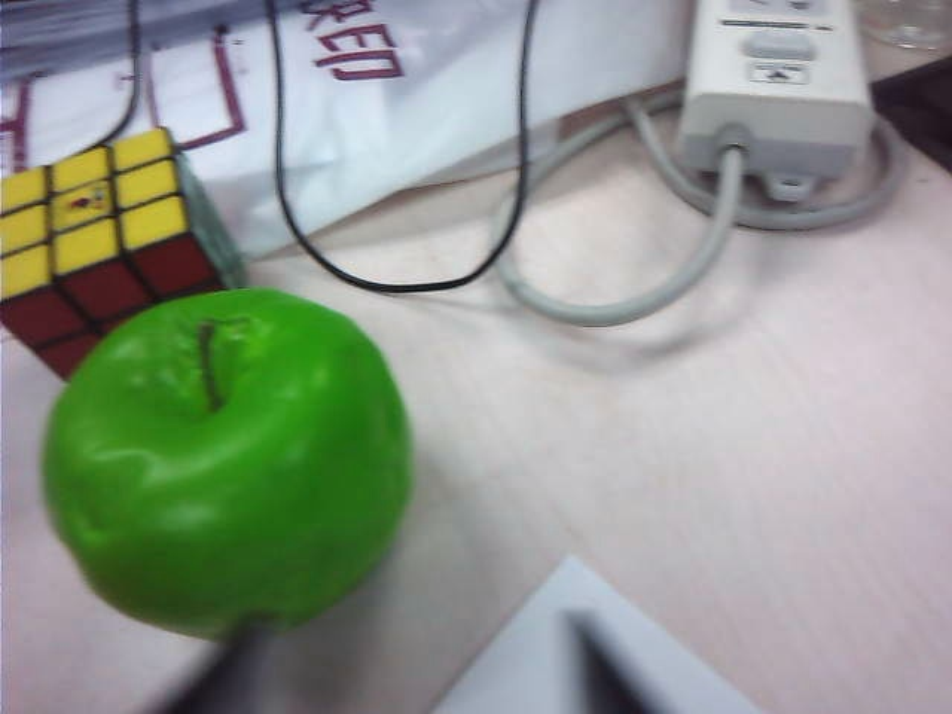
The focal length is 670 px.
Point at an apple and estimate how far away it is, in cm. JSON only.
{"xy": [228, 461], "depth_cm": 12.9}
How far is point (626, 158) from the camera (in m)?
0.275
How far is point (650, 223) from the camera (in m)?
0.251
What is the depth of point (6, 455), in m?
0.222
